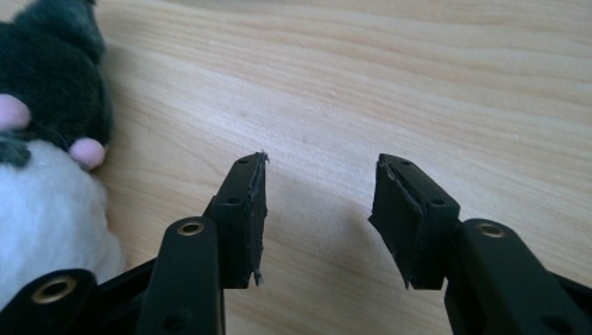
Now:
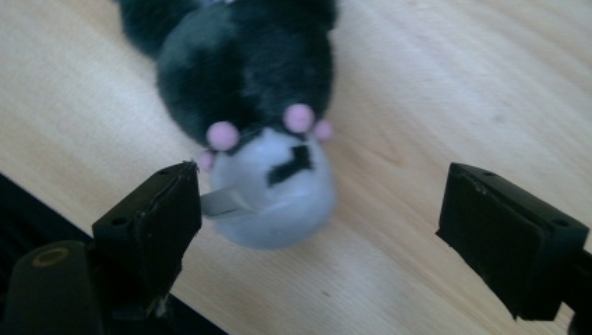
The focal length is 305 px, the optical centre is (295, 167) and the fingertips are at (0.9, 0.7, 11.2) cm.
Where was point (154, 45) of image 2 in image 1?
out of view
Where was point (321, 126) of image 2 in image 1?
[81, 143]
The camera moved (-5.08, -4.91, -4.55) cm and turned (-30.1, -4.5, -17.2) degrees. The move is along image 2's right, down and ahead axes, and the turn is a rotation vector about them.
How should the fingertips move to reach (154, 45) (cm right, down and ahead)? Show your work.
In image 1: out of view, so can't triangulate
Depth by eye ≈ 11.8 cm
Right of the camera = (x − centre x) × depth / focal length = (154 − 295) × 11.8 / 305 = -5.5 cm
Down from the camera = (y − centre y) × depth / focal length = (45 − 167) × 11.8 / 305 = -4.7 cm
Offset = (right, down, depth) − fingertips = (-5.5, -4.7, 11.8) − (0.9, 0.7, 11.2) = (-6.4, -5.4, 0.6) cm
If I closed now, would that point be between the fingertips? no
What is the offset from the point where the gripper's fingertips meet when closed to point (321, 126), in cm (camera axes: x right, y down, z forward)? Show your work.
In image 1: (81, 143)
Lens distortion: small
Without the rotation = (81, 143) rotated by (30.1, 4.5, 17.2) degrees = (110, -115)
Disparity in y = -115 − 126 = -241 px
Pixels from centre = -115 − 167 = -282 px
Depth = (focal length × move down − pixels from centre × move ahead) / disparity = (305 × (-4.91) − (-282) × (-4.55)) / (-241) = (-1497.55 − 1283.1) / (-241) = -2780.65 / (-241) = 11.5 cm
Right of the camera = (x − centre x) × depth / focal length = (321 − 295) × 11.5 / 305 = 1.0 cm
Down from the camera = (y − centre y) × depth / focal length = (126 − 167) × 11.5 / 305 = -1.5 cm
Offset = (right, down, depth) − fingertips = (1.0, -1.5, 11.5) − (0.9, 0.7, 11.2) = (0.1, -2.2, 0.3) cm
If I closed now, would that point be between the fingertips? no
